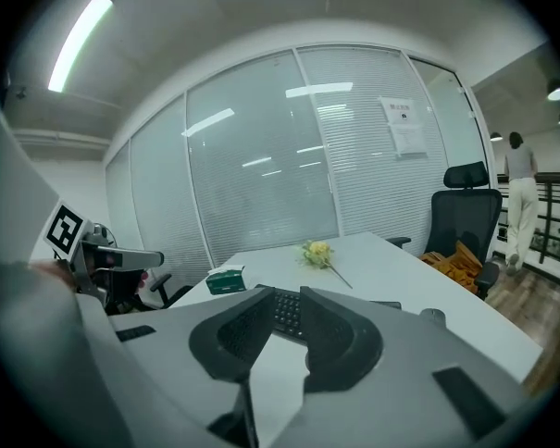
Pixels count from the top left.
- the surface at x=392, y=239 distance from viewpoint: 72.3cm
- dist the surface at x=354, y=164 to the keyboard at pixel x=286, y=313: 91.1cm
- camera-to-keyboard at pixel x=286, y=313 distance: 31.9cm
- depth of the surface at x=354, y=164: 79.6cm
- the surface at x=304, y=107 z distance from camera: 77.6cm
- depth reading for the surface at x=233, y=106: 85.3cm
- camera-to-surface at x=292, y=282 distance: 50.5cm
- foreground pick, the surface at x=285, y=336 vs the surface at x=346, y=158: the surface at x=285, y=336
